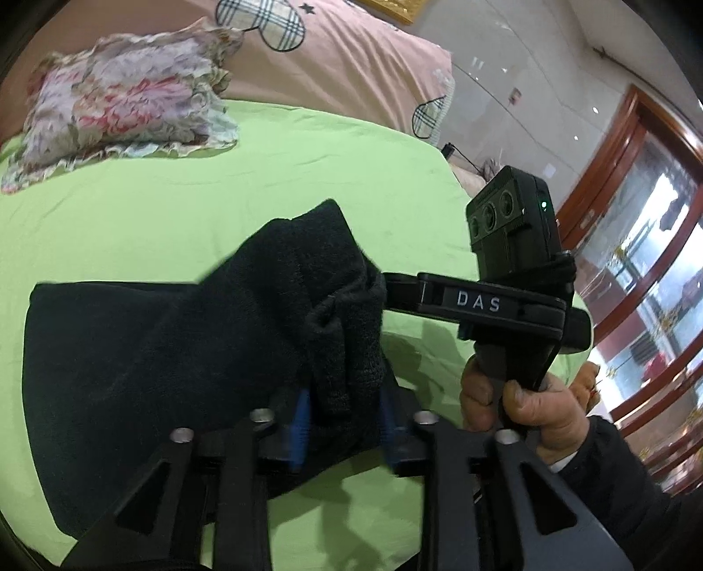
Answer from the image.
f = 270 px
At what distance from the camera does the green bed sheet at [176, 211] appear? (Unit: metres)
0.271 m.
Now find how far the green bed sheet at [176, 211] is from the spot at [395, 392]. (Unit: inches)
12.5 in.
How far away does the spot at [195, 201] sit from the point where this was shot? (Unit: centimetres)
29.4 cm.
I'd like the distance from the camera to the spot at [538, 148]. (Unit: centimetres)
125.5 cm.
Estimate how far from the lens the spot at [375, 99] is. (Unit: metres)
0.620 m.
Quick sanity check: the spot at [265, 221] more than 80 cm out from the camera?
No.
